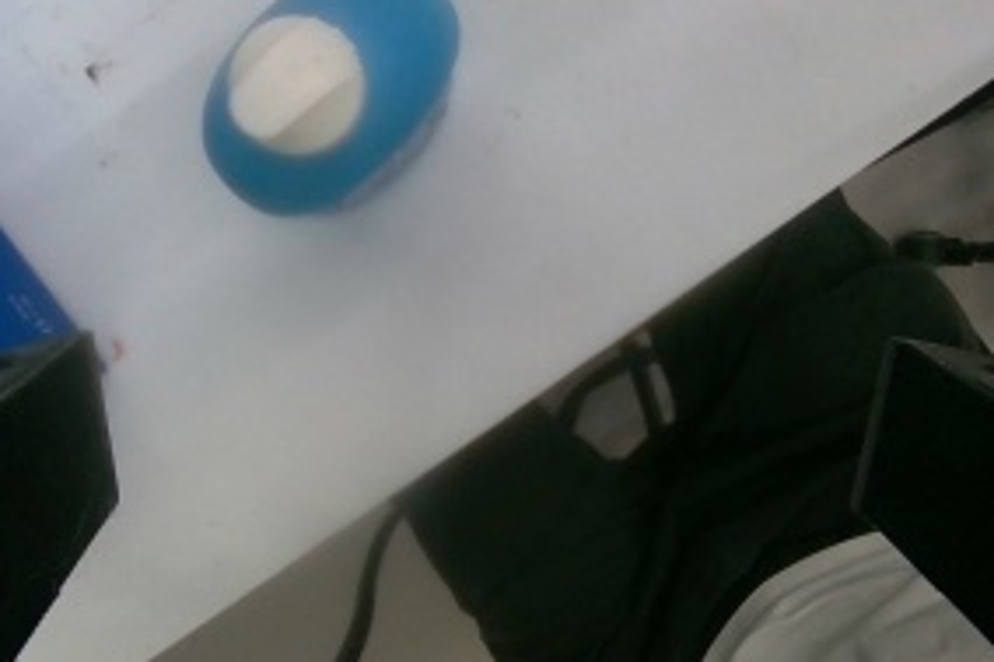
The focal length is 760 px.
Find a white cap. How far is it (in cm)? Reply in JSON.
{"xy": [295, 61], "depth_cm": 17.9}
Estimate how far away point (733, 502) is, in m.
0.528
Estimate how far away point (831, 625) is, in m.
0.438
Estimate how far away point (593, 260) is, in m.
0.376
